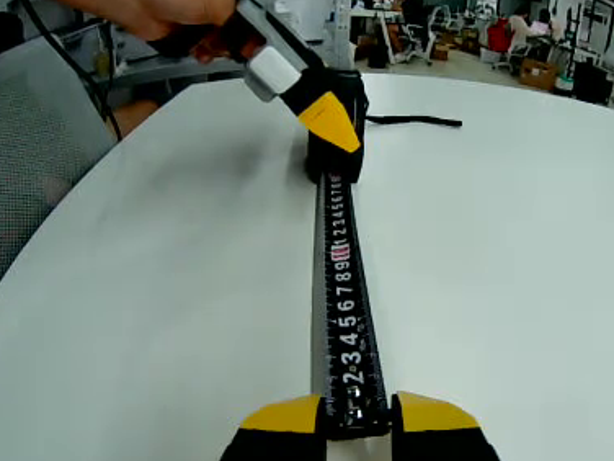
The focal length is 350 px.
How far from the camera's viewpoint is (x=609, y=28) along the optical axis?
327.3 cm

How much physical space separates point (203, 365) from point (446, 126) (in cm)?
36.0

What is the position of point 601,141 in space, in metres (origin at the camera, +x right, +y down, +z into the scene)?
(0.436, -0.139, 0.368)

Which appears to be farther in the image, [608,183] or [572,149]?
[572,149]

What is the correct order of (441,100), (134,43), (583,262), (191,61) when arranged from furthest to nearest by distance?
(134,43)
(191,61)
(441,100)
(583,262)

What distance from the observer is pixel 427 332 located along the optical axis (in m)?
0.161

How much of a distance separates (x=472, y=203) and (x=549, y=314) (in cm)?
11.5

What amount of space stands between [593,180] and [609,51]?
6.006 meters

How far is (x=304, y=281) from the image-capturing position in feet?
0.642

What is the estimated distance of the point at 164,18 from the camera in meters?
0.196

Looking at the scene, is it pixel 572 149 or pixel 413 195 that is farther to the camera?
pixel 572 149

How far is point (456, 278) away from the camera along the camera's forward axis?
18.8cm

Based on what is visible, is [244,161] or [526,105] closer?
[244,161]

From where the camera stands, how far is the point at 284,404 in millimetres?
93

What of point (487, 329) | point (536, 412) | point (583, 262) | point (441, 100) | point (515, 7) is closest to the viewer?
point (536, 412)

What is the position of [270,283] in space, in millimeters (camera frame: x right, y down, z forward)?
(-21, 30, 196)

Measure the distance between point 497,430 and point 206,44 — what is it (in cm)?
30.6

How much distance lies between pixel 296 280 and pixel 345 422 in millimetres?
99

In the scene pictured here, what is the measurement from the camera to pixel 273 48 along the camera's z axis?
0.207 m

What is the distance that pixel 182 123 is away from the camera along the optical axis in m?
0.428

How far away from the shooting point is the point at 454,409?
0.082 m

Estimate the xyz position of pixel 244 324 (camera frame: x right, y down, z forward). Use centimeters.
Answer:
(-3.4, 4.8, 17.4)

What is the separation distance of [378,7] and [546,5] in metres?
3.455
